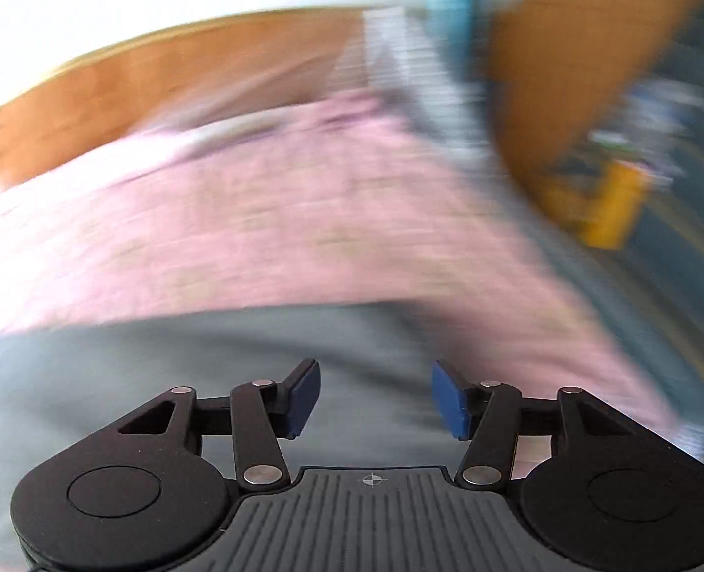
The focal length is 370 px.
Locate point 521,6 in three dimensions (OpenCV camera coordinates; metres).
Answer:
(0.370, -0.637, 0.594)

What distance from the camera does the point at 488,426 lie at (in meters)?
0.072

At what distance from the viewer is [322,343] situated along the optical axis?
287 mm

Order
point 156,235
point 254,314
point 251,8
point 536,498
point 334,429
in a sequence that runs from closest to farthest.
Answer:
point 536,498 → point 334,429 → point 254,314 → point 156,235 → point 251,8

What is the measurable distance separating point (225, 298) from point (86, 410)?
0.558ft

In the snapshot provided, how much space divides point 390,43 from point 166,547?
0.733 meters

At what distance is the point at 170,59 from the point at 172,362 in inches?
21.08

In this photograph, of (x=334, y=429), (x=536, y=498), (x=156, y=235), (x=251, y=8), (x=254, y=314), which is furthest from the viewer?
(x=251, y=8)

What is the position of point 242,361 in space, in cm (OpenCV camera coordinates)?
(-8.7, 5.9, 27.9)

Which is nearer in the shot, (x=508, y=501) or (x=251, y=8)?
(x=508, y=501)

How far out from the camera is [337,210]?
40.1 cm

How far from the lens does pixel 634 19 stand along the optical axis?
0.653 m

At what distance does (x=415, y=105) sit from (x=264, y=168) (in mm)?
304

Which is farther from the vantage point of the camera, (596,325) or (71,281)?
(71,281)

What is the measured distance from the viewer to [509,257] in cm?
33.7

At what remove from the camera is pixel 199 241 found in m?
0.381

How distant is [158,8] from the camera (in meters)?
0.425

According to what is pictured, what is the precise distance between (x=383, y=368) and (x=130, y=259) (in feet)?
1.022

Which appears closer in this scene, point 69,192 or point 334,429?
point 334,429

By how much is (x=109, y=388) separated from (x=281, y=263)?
202 millimetres

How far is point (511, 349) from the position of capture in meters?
0.270

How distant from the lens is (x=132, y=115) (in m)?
0.542

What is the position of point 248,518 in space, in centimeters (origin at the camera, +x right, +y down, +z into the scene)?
(-1.6, 3.5, 4.7)
